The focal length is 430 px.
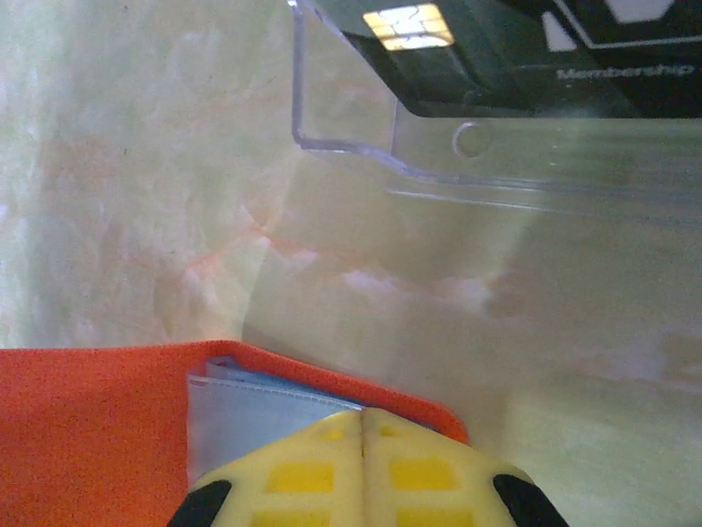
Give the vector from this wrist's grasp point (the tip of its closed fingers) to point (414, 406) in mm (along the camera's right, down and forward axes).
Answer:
(12, -5, 1)

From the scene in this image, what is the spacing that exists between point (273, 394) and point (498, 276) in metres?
0.065

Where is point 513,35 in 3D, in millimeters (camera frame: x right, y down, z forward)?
(20, -29, 54)

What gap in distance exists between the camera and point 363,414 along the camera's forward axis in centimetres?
8.7

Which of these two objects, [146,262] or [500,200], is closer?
[500,200]

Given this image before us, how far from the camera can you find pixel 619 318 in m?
0.072

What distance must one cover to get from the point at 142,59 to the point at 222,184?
0.058 metres

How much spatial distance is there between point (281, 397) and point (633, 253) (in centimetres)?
8.5

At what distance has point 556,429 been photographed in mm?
79

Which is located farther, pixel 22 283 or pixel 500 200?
pixel 22 283

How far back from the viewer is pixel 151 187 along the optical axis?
14.5cm

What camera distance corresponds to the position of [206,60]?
124 mm

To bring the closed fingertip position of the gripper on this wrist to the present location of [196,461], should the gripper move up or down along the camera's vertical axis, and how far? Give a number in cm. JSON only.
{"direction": "down", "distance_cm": 2.4}

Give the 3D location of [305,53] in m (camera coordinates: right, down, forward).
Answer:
(-0.012, -0.052, 0.104)

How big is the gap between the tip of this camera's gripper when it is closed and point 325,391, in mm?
17

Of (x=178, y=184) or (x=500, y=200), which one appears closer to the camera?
(x=500, y=200)

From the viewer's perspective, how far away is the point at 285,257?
11.4 centimetres

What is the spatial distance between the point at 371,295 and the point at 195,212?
2.65 inches

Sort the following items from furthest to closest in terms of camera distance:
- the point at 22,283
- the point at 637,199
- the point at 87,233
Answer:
the point at 22,283 → the point at 87,233 → the point at 637,199

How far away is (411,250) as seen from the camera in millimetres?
93

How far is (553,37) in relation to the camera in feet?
0.173

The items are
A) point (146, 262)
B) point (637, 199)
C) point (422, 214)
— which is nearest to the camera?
point (637, 199)

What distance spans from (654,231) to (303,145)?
0.076 metres

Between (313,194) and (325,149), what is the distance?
11mm

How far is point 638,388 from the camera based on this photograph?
7.1 cm

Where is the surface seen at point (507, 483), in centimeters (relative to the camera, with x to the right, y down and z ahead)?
(2.2, 3.2, 6.1)

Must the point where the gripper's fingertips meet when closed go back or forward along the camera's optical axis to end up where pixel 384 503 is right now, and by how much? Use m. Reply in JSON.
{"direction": "back", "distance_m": 0.035}
